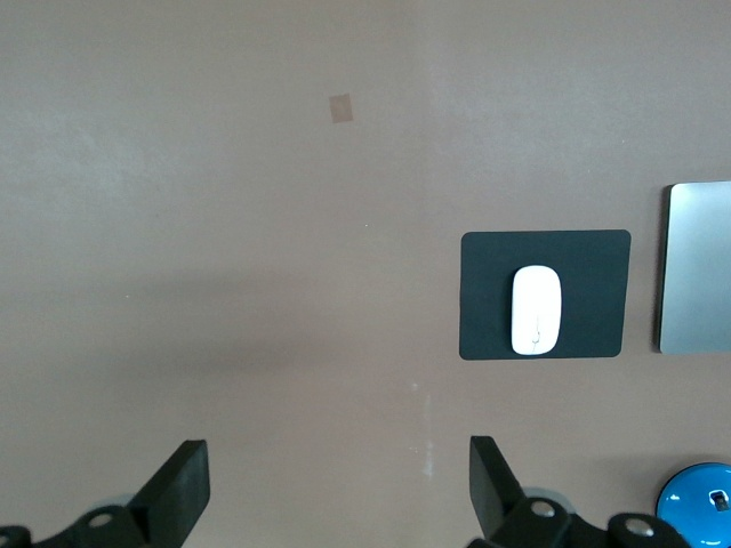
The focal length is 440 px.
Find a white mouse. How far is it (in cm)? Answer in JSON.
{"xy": [537, 284], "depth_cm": 53.5}
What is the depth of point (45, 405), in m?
0.57
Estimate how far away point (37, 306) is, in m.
0.55
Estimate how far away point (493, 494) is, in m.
0.12
